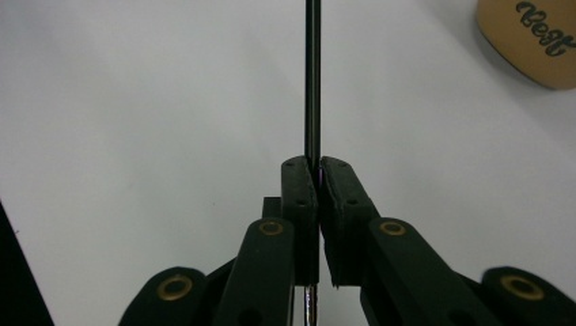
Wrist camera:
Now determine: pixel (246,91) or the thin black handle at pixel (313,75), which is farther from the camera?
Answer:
pixel (246,91)
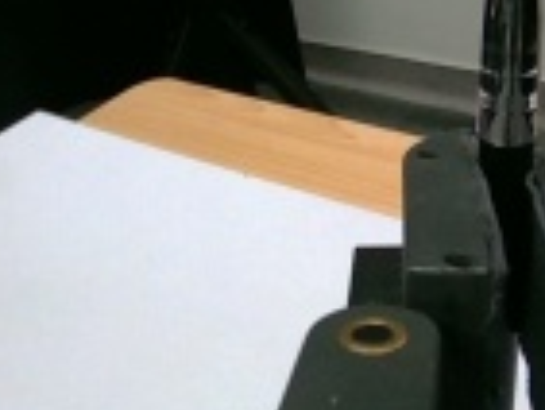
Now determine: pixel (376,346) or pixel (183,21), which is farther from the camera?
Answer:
pixel (183,21)
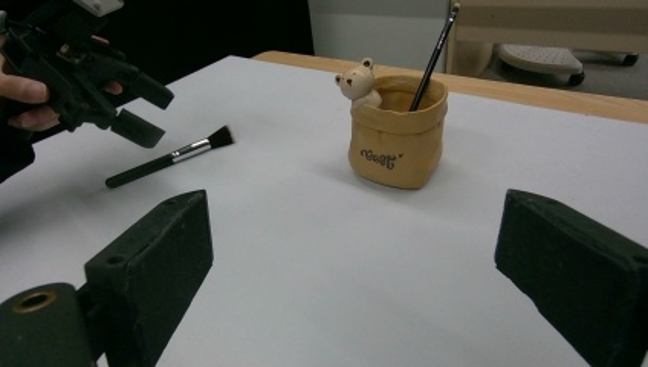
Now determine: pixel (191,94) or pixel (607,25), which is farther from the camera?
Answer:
pixel (607,25)
